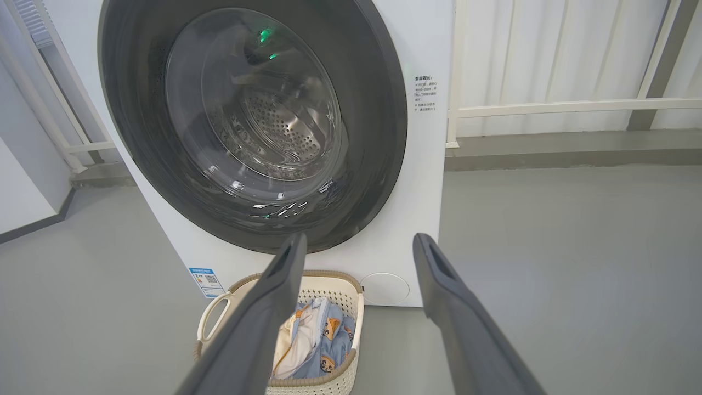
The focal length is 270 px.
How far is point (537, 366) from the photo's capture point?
466 millimetres

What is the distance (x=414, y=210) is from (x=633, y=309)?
51.4cm

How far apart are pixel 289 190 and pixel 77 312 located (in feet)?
2.458

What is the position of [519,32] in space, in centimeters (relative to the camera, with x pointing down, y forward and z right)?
(-60.8, 98.7, 63.2)

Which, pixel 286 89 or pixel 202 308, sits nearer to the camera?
pixel 286 89

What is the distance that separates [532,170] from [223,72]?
3.715 feet

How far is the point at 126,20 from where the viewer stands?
344mm

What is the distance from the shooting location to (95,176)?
54.82 inches

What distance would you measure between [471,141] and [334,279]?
96.7cm

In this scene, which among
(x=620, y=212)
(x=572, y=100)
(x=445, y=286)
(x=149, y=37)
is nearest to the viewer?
(x=445, y=286)

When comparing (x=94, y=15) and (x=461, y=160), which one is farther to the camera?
(x=461, y=160)

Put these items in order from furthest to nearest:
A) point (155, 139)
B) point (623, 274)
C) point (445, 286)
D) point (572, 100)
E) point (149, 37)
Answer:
1. point (572, 100)
2. point (623, 274)
3. point (155, 139)
4. point (149, 37)
5. point (445, 286)

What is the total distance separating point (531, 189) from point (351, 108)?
0.875 m

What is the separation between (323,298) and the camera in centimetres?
56.3

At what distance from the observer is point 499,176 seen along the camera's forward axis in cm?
105.6

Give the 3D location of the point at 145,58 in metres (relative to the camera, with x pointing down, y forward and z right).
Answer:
(-0.196, 0.379, -0.290)

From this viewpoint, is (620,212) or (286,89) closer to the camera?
(286,89)

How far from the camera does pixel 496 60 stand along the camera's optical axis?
104.3 cm

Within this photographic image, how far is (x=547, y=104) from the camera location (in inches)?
41.50

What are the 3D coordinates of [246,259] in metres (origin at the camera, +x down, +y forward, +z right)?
(0.134, 0.578, -0.217)

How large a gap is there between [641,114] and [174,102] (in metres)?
1.653

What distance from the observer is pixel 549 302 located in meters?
0.569

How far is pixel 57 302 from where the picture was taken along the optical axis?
75.6cm
